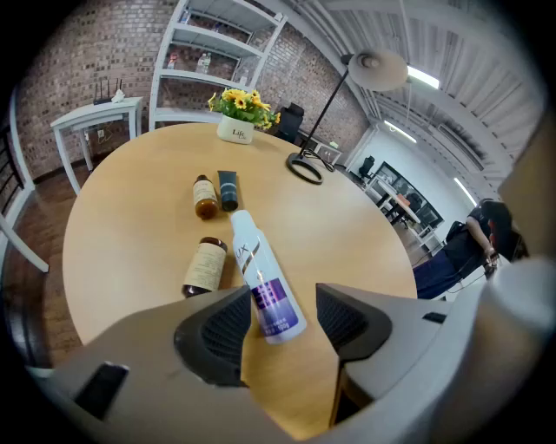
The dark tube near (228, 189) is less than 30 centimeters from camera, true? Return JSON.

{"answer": true}

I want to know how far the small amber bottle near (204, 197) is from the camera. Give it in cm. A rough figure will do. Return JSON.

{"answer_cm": 16}

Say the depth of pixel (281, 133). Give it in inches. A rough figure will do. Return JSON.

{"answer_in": 77}

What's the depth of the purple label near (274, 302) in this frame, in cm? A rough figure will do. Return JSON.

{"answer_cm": 10}

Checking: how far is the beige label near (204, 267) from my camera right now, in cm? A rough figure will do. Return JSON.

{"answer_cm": 11}

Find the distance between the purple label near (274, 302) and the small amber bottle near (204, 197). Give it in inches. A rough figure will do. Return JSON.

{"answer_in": 6}

